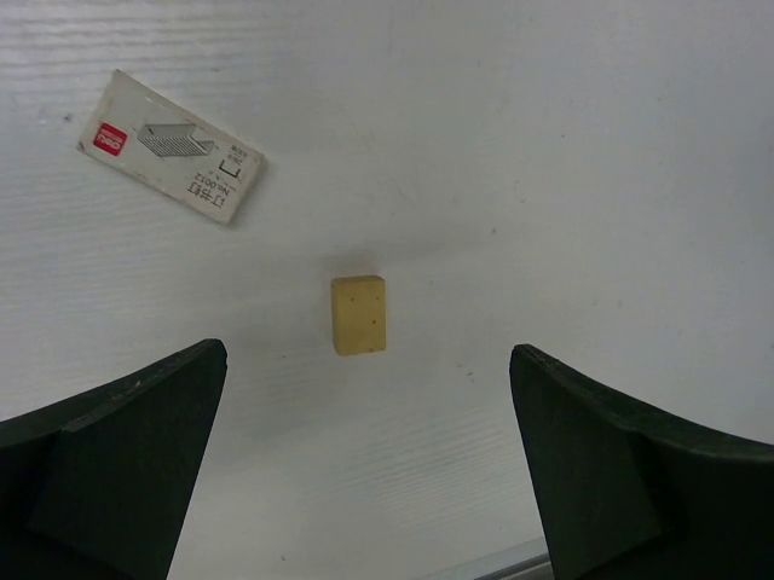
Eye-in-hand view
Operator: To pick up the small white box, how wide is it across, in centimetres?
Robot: 2.9 centimeters or so.
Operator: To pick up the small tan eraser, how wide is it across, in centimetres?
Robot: 2.3 centimeters or so.
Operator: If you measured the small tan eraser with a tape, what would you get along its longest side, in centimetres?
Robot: About 3.4 centimeters, I think.
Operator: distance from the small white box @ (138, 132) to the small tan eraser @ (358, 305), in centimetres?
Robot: 10.3 centimeters
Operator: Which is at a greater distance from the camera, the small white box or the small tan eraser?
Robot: The more distant is the small tan eraser.
